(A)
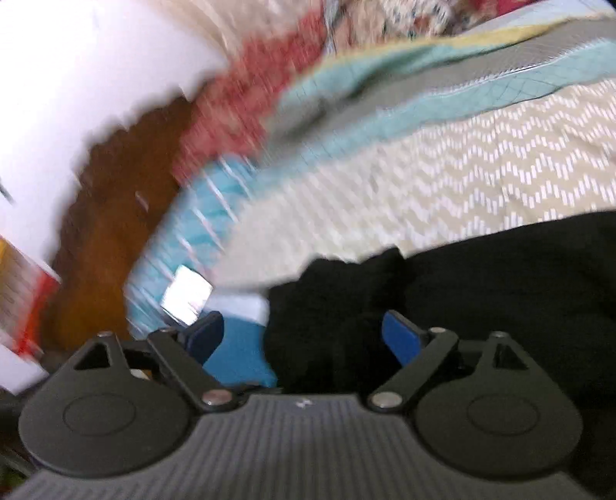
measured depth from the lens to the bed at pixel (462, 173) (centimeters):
27
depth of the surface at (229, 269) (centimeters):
68
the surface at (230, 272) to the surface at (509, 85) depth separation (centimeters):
41
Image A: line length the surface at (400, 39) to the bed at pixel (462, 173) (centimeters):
39
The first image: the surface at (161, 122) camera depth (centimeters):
110
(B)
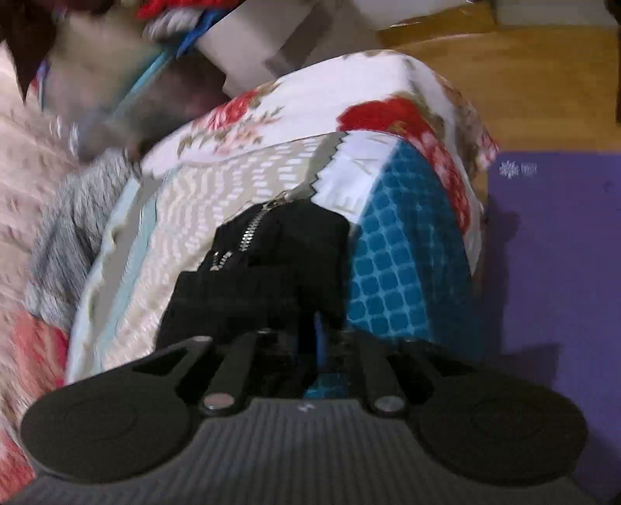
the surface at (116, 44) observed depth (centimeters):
38
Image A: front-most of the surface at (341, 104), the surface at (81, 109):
surface at (341, 104)
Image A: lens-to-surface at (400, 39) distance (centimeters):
45
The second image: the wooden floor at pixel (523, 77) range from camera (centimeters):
70
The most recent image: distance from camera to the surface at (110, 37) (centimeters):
36
